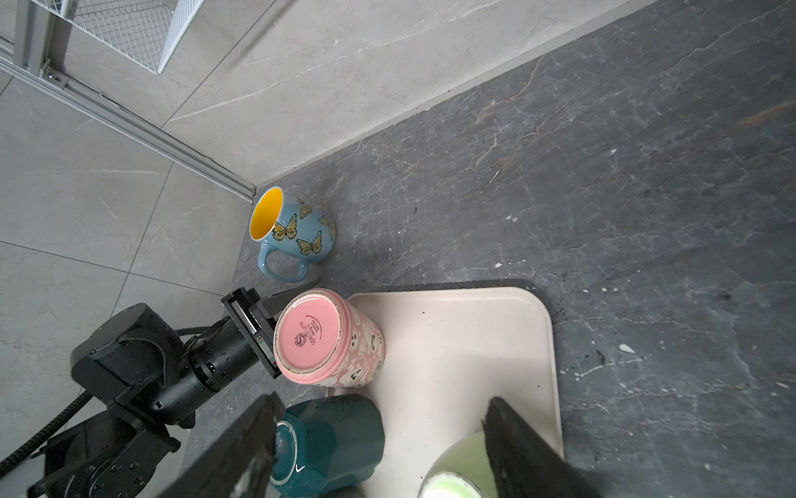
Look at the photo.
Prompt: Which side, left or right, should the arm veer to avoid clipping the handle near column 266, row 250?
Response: right

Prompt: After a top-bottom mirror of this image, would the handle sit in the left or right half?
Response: left

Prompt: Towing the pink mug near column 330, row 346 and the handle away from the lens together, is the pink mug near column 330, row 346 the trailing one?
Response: yes

